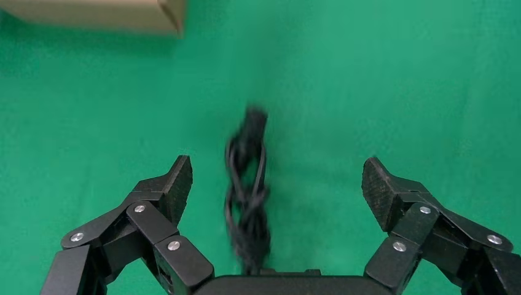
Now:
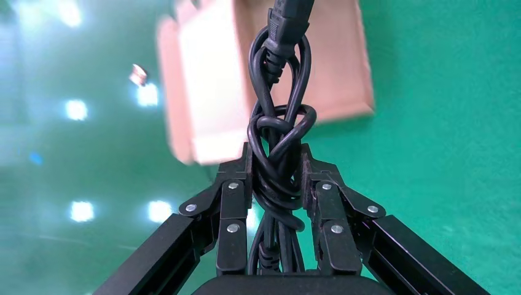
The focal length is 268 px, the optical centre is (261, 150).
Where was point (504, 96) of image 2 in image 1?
[349, 60]
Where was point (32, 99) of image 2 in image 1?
out of view
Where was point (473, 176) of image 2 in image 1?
[294, 152]
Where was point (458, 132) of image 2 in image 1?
[292, 90]
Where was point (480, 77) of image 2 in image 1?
[331, 30]
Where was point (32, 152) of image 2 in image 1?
out of view
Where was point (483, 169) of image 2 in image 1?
[306, 144]
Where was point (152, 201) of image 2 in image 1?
out of view
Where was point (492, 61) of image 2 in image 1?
[347, 15]
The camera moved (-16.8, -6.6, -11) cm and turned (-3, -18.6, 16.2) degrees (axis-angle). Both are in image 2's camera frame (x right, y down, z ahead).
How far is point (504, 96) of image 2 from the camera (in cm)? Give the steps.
In image 1: (349, 60)
Lens distortion: small
With the camera's turn undone = (349, 60) rotated by (3, 18.6, -16.2) degrees = (424, -11)
Parallax in y = -11 - 96 = -107 px
Pixels from centre = -11 - 150 = -161 px
Depth = (focal length × move down - pixels from centre × move ahead) / parallax = (268 × (-6.6) - (-161) × (-11)) / (-107) = (-1768.8 - 1771) / (-107) = -3539.8 / (-107) = 33.1 cm
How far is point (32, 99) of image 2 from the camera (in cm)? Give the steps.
In image 1: out of view, so can't triangulate
Depth by eye ≈ 69.5 cm
